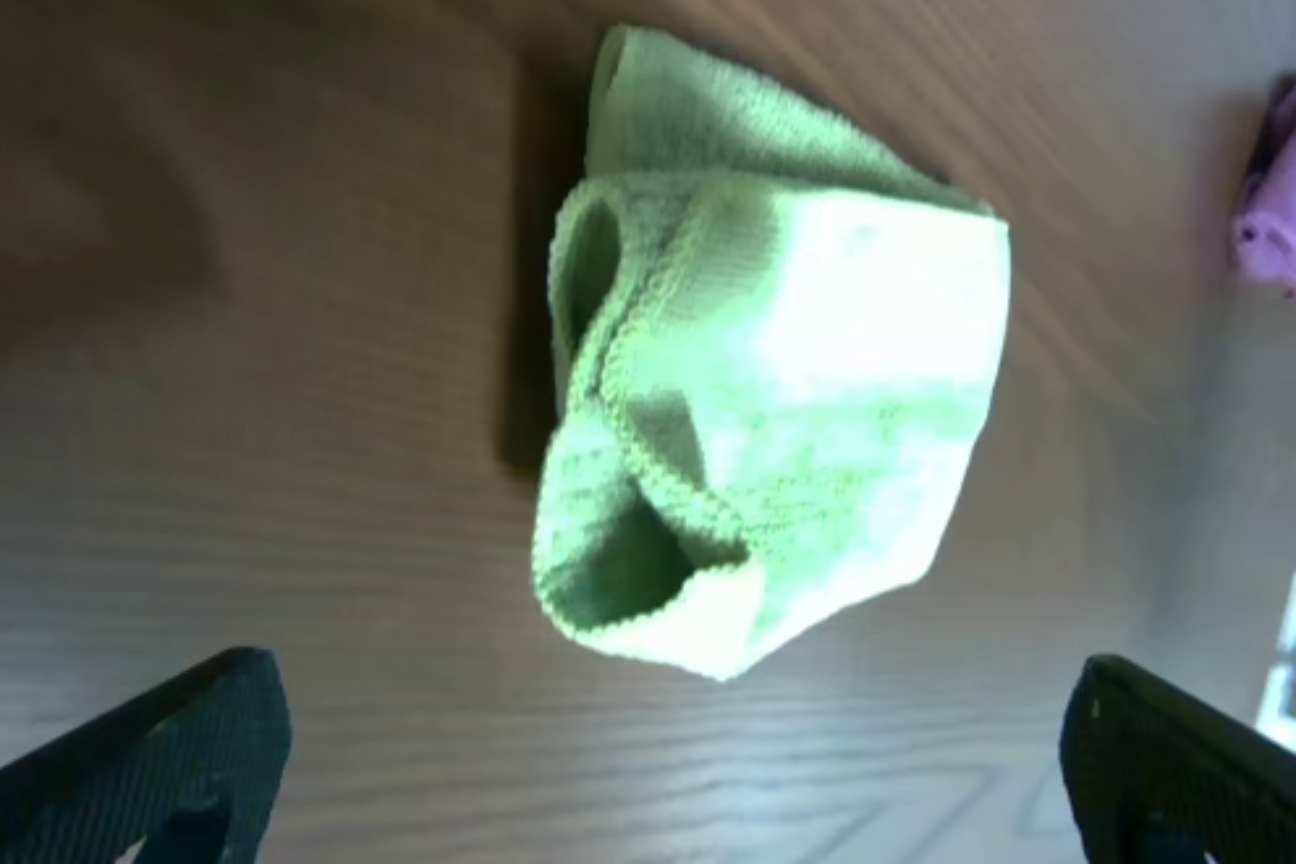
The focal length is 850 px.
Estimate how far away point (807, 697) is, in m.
0.28
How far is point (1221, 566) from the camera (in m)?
0.62
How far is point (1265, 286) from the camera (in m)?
0.57
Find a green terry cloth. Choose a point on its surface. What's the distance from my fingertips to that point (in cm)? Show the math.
Where the fingertips would meet: pixel (656, 695), depth: about 9.5 cm
Green terry cloth: pixel (778, 276), depth: about 17.5 cm
Forward = object depth - fingertip depth = 17.5 - 9.5 = 8.0 cm
Right of the fingertips: about 2.4 cm
Down from the fingertips: about -5.8 cm
Straight-line distance = sqrt(forward^2 + right^2 + down^2) = sqrt(8.0^2 + 2.4^2 + (-5.8)^2) = 10.2 cm
